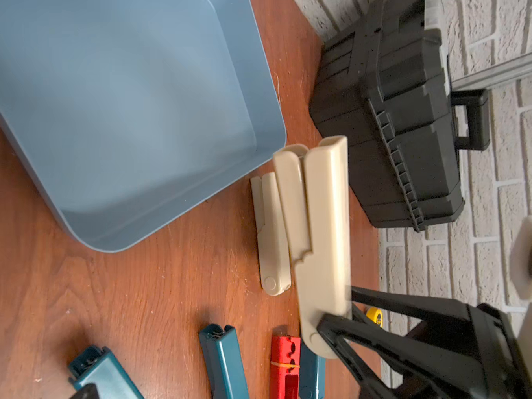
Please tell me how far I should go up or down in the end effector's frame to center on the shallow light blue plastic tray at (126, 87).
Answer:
Up by 3.7 inches.
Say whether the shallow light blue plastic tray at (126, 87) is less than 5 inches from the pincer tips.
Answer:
Nope.
